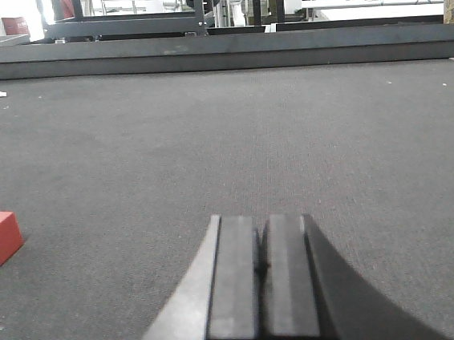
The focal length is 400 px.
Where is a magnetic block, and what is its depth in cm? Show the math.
Position in the image: (9, 236)
Opposite edges: (12, 212), (12, 256)
Span in the image = 256 - 212 = 44 px
Actual span ≈ 3.8 cm
Distance = focal length × actual span / span in the image = 400 × 3.8 / 44 = 34.5 cm
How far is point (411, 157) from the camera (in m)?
0.468
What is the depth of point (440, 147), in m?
0.487
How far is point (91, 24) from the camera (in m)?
1.543
